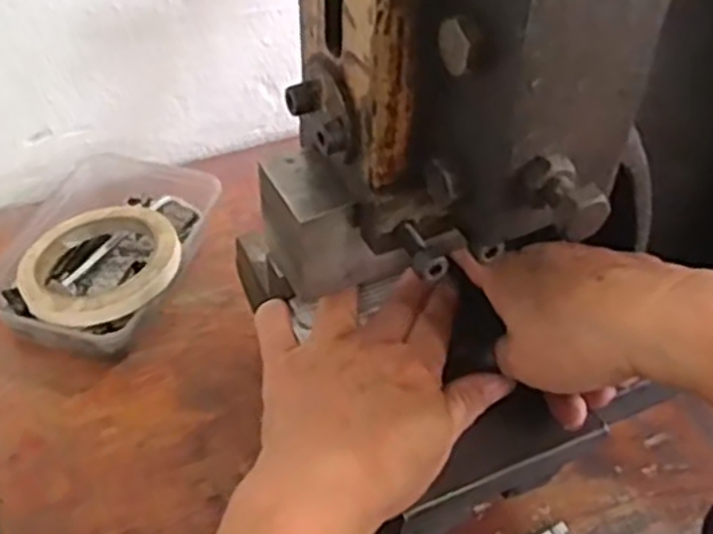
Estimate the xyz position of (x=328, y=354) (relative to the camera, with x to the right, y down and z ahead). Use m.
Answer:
(-0.013, 0.039, 0.360)

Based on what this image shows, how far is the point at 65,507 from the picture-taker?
43.6 centimetres

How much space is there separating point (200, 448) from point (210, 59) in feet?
1.03

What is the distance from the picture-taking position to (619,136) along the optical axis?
0.938 feet

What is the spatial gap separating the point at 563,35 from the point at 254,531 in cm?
19.5

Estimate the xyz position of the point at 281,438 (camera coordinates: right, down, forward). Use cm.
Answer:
(-3.1, 7.1, 33.0)

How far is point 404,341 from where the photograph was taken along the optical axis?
371 millimetres

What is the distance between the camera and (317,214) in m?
0.33

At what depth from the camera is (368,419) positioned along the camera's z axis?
0.33m

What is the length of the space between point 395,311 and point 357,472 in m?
0.10

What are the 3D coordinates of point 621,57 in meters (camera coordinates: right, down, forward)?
(0.080, -0.063, 0.260)

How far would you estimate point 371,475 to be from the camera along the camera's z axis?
0.31 meters

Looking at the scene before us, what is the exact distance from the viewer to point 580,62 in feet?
0.83

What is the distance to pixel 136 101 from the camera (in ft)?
2.06

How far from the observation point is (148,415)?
479 millimetres

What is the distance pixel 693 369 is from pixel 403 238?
0.12 metres
